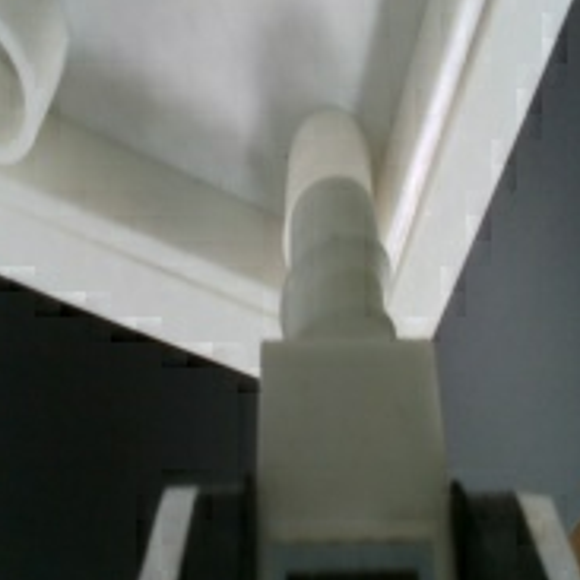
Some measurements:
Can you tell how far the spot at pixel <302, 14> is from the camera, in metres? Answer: 0.168 m.
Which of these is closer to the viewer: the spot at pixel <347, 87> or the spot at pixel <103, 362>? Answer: The spot at pixel <347, 87>.
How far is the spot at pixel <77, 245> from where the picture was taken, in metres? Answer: 0.180 m.
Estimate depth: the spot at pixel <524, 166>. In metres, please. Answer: 0.193 m.
